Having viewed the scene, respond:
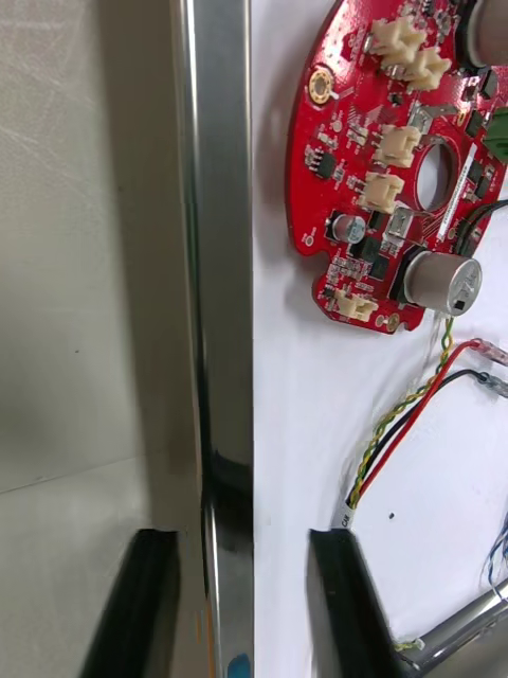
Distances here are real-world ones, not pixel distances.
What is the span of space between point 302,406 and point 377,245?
0.053m

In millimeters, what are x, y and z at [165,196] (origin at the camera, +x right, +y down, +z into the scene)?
(-18, -32, 93)

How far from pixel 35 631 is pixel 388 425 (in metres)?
0.127

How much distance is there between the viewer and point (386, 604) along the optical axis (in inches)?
7.79

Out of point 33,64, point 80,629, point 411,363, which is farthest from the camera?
point 411,363

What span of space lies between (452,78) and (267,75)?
0.167 feet

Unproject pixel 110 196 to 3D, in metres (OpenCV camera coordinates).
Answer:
(-0.028, -0.030, 0.087)

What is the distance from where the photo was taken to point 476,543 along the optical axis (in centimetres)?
22.4

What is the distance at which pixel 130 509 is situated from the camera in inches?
4.53

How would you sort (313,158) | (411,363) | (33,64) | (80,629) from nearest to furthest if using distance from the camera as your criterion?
(33,64), (313,158), (80,629), (411,363)

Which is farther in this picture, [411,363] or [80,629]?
[411,363]

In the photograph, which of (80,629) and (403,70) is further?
(80,629)

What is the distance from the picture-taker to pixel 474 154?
0.121 m

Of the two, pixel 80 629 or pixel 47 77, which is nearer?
pixel 47 77

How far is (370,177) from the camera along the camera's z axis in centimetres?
10.5

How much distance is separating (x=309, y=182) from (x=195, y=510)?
9.7 centimetres

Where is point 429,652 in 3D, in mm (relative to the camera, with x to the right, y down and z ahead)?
(99, 169, 222)

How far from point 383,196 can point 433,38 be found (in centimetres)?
3.9

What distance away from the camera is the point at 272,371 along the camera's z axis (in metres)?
0.122

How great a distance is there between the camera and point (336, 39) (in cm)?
9.0

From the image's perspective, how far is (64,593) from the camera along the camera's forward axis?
0.113 meters

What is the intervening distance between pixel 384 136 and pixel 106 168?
0.221 ft

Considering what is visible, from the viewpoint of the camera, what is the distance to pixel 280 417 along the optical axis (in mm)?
129
